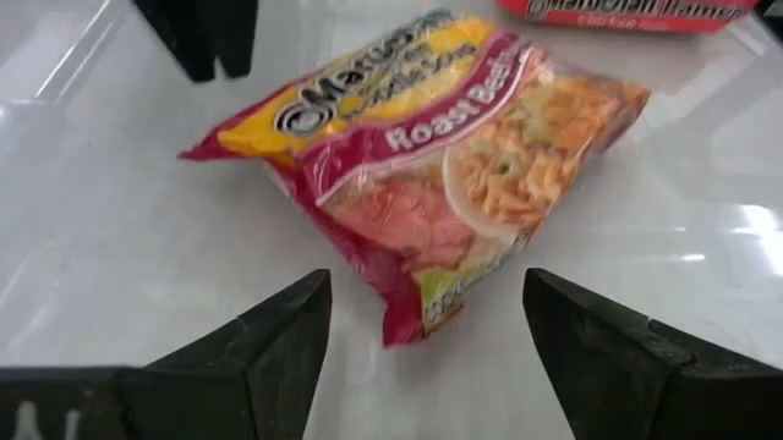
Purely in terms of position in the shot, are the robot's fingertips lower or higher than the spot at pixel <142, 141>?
lower
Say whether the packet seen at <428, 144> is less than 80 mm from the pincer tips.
yes
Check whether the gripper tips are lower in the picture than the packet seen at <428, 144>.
yes
